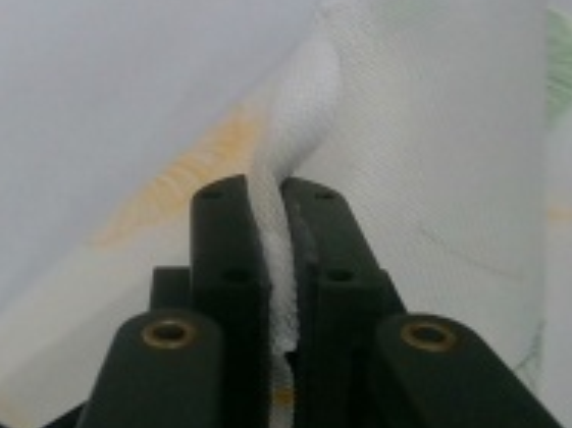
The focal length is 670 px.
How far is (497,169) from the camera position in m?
0.187

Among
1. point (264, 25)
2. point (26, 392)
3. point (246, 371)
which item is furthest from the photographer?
point (264, 25)

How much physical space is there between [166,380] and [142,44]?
6.58 inches

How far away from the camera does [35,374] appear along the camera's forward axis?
0.162 metres

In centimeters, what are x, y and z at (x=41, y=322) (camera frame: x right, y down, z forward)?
(-6.5, 2.9, 16.8)

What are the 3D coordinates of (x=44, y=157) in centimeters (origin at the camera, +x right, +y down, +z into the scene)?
(-7.2, -1.7, 19.2)

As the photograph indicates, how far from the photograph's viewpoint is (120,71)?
0.683 feet

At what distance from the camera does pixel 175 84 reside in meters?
0.206

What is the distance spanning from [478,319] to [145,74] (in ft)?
0.399

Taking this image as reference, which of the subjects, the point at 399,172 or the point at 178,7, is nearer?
the point at 399,172

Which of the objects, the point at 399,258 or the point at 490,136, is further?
the point at 490,136

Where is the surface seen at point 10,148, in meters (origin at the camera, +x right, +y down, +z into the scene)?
(-0.083, -0.020, 0.193)

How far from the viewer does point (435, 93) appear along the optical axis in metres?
0.194

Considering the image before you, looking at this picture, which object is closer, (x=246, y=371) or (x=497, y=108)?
(x=246, y=371)

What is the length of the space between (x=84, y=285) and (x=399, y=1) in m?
0.126

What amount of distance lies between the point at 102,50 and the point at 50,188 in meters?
0.052

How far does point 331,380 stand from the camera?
0.277ft

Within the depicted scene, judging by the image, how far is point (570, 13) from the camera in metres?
0.219

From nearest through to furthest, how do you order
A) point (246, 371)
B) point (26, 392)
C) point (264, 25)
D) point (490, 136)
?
point (246, 371), point (26, 392), point (490, 136), point (264, 25)

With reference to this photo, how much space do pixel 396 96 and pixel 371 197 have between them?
33 millimetres

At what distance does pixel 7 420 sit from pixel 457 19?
0.170 m

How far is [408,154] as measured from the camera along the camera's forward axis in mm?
182

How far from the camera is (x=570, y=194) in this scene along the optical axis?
18.8 centimetres
